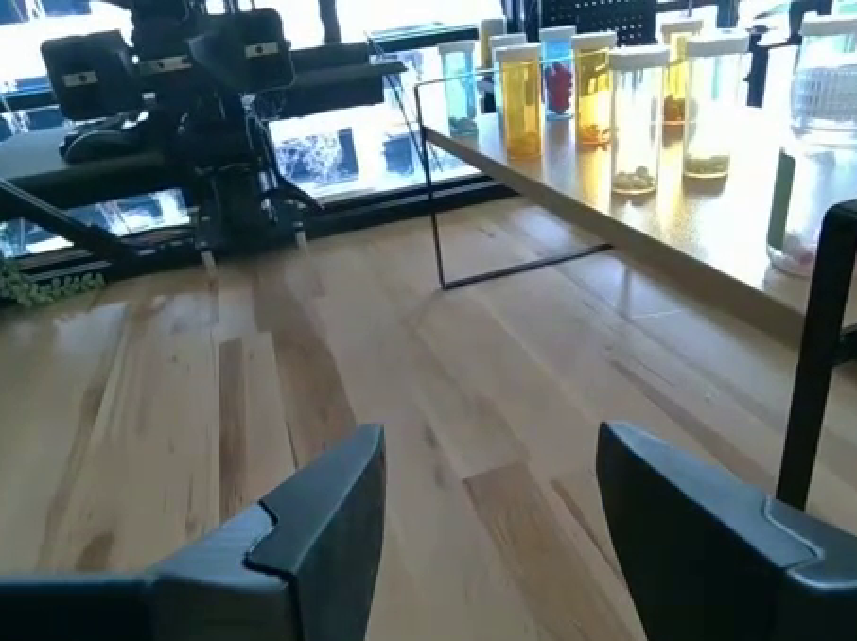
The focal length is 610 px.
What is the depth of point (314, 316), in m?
0.54
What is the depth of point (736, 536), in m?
0.07
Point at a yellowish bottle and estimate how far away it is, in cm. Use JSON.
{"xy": [517, 57], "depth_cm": 33.7}
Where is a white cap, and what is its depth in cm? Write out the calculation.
Position in the image: (727, 40)
Endpoints: (687, 45), (747, 40)
Apparent size = √((747 - 687)² + (45 - 40)²) = 60 px
Real size ≈ 2.6 cm
Depth = focal length · real size / apparent size = 610 · 2.6 / 60 = 26.4 cm
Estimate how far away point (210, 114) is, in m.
0.64
